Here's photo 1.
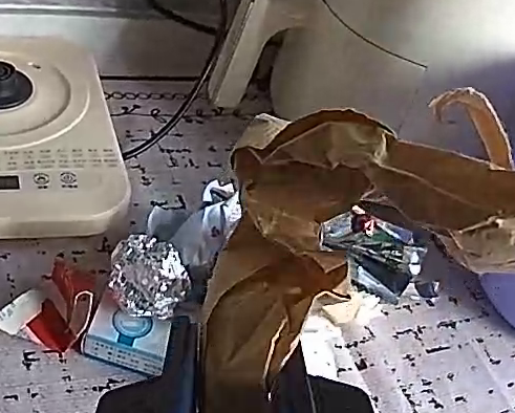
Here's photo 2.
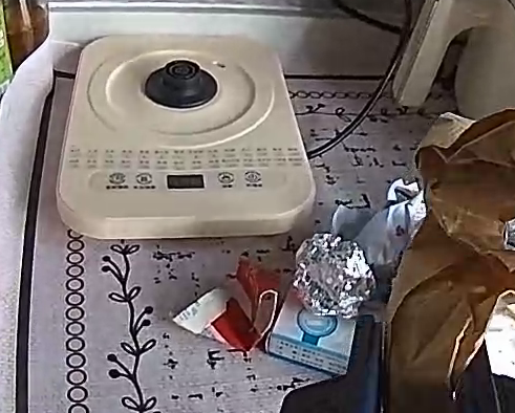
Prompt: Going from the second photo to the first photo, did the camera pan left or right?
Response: Right

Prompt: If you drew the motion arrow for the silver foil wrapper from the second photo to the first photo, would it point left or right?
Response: Left

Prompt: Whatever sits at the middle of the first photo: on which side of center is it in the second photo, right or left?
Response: Right

